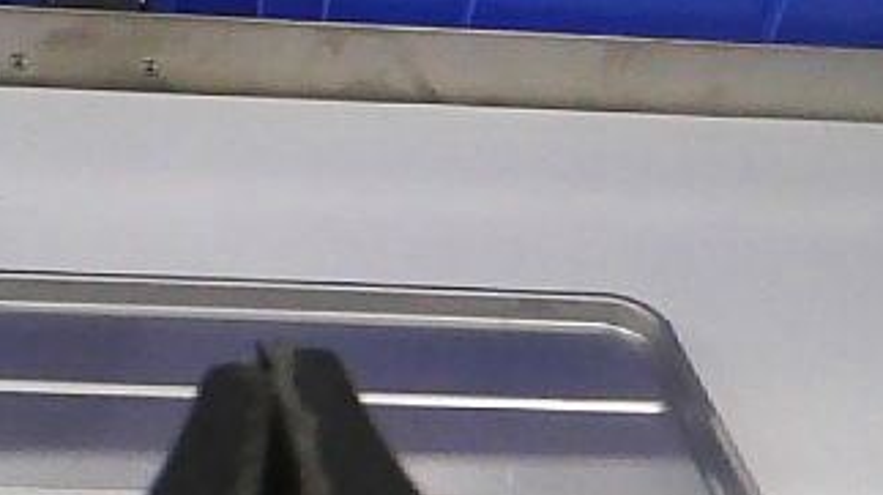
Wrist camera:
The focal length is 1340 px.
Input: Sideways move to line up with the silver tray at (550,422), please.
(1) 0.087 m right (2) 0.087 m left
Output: (1)
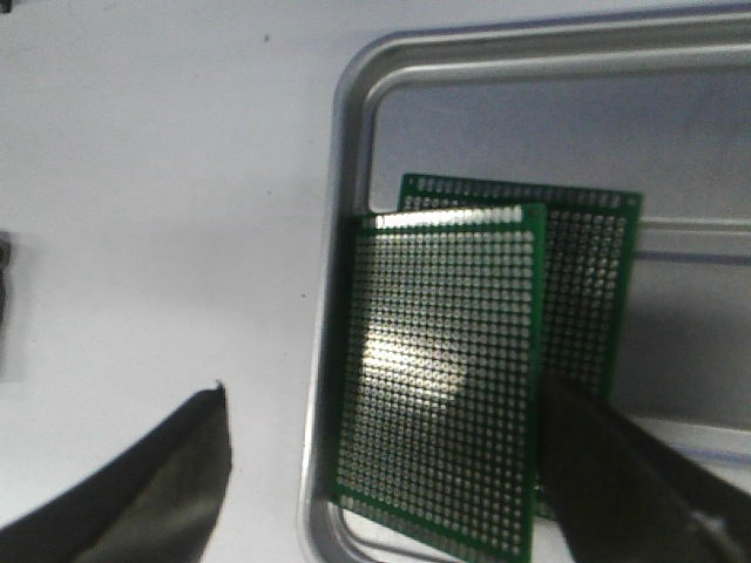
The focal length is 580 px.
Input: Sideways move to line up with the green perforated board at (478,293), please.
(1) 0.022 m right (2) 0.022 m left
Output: (1)
